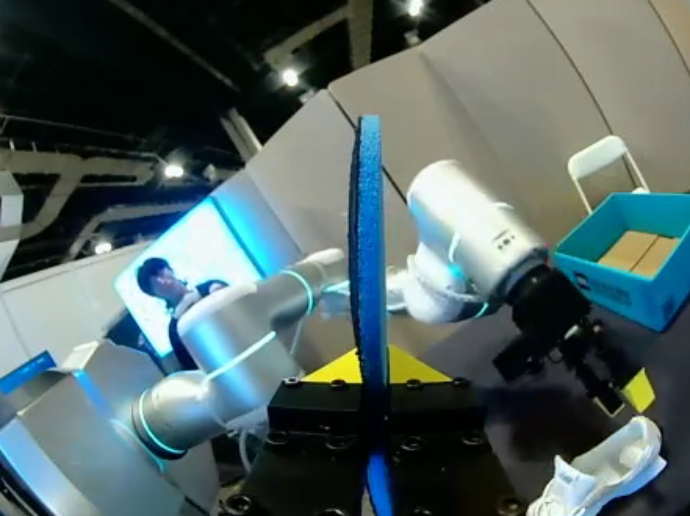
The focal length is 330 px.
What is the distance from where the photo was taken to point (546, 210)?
1.834 metres

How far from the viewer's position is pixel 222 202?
203.9 cm

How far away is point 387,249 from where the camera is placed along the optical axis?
1807 mm

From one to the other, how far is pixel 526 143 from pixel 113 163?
5.769 meters

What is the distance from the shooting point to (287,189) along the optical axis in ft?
6.510

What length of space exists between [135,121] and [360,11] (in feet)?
13.376

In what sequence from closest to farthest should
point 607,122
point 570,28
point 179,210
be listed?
point 570,28 < point 607,122 < point 179,210

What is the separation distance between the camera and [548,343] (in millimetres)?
261

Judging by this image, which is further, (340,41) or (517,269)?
(340,41)

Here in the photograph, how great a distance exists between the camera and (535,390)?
1.928 ft

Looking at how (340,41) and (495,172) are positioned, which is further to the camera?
(340,41)

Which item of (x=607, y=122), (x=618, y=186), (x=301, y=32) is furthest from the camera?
(x=301, y=32)

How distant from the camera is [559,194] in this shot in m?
1.768

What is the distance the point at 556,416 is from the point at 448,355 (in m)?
0.467

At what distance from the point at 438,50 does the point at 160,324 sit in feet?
8.461

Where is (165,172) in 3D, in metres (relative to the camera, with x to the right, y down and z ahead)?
(-3.408, -1.495, 5.368)

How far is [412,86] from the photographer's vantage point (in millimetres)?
1701

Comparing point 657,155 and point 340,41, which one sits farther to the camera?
point 340,41

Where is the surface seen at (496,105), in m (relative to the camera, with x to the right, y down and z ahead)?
(0.915, -0.922, 1.696)

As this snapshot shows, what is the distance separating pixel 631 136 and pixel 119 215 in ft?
23.952

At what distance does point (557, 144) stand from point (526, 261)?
1.893 m

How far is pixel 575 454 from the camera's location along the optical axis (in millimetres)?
386

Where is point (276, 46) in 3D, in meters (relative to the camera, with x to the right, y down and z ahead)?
(-1.251, -3.502, 4.624)
